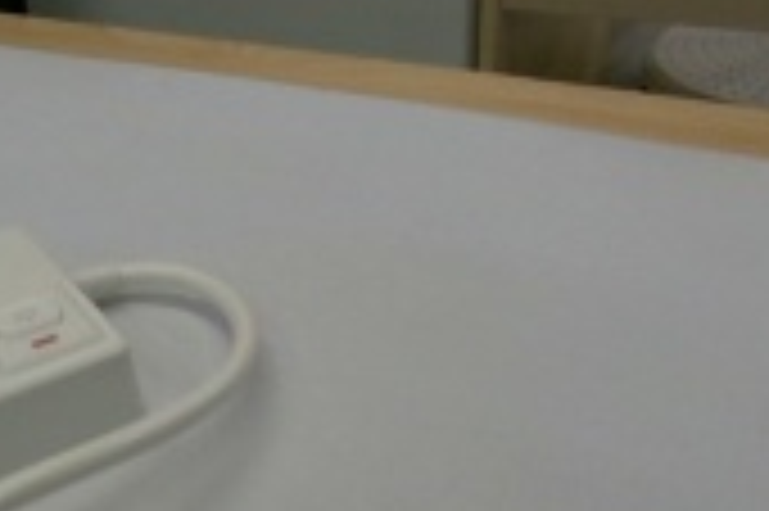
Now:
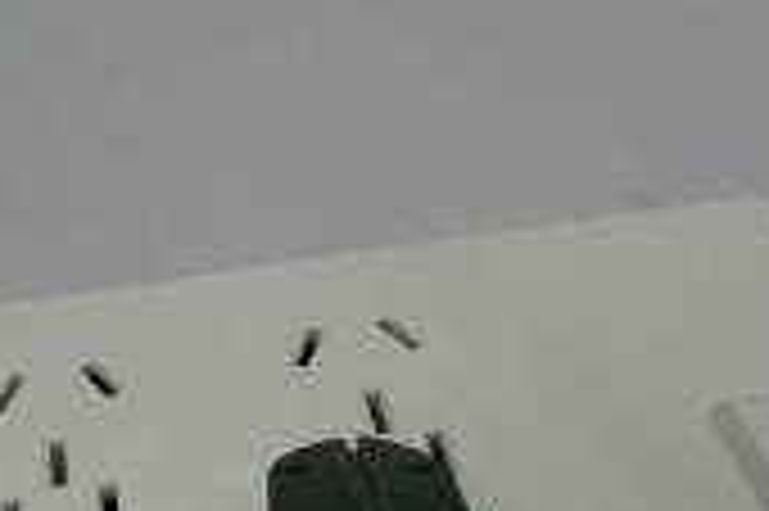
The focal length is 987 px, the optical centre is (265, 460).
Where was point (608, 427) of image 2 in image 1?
out of view
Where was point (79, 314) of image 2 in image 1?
out of view
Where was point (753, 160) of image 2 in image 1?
[63, 223]
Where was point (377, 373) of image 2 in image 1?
out of view
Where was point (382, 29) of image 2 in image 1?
out of view
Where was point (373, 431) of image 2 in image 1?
out of view
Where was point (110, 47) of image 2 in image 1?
out of view
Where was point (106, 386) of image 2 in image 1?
out of view
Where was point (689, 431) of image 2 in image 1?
out of view
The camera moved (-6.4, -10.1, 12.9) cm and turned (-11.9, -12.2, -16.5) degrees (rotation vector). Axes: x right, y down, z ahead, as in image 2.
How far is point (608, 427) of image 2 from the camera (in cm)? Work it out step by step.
Same point in image 1: out of view, so can't triangulate
Depth by eye ~ 13.0 cm
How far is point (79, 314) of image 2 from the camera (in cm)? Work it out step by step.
Same point in image 1: out of view, so can't triangulate
Depth by eye ~ 14.9 cm
